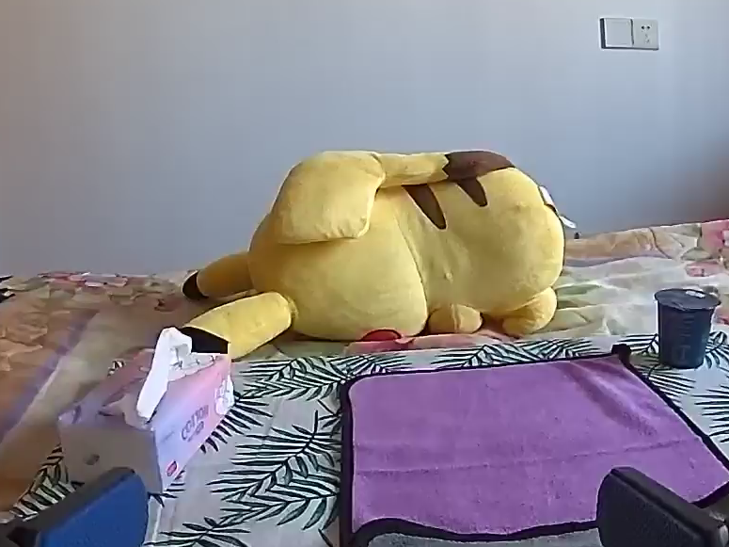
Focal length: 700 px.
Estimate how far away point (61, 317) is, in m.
0.850
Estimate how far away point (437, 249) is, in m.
0.816
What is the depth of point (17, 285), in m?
0.967
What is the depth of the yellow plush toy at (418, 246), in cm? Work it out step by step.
True size ≈ 37.9 cm
Edges: (248, 246), (565, 246)
Apparent size = 565 − 248 = 317 px
Depth = focal length × true size / apparent size = 700 × 37.9 / 317 = 83.7 cm
